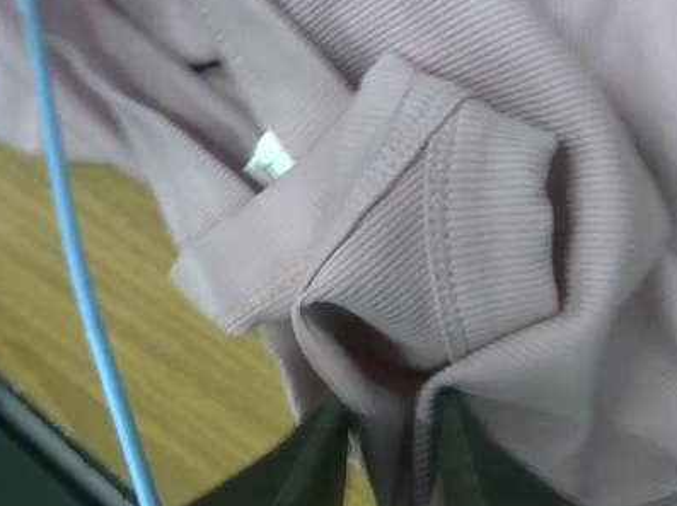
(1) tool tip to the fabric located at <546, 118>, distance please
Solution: Looks like 2.7 in.
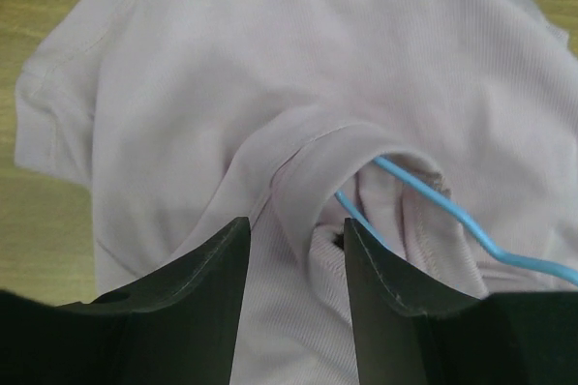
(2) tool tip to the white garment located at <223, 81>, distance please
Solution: Looks like 2.9 in.
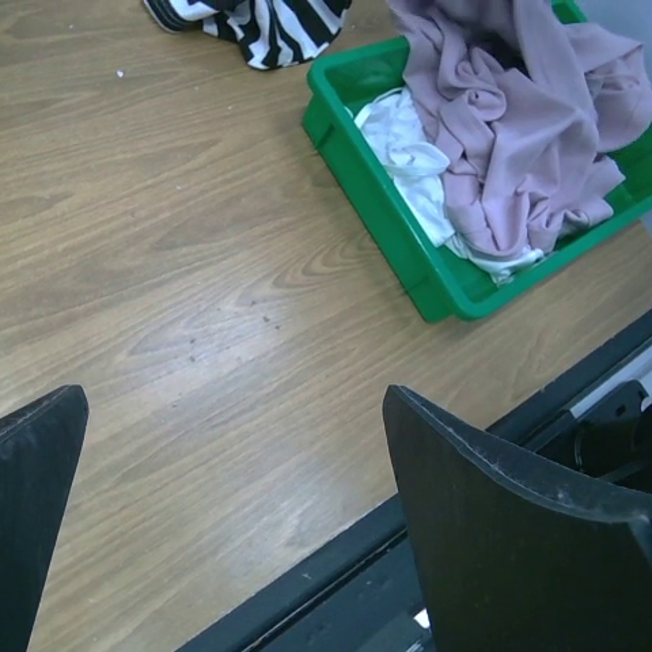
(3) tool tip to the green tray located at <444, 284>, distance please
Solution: Looks like 11.8 in.
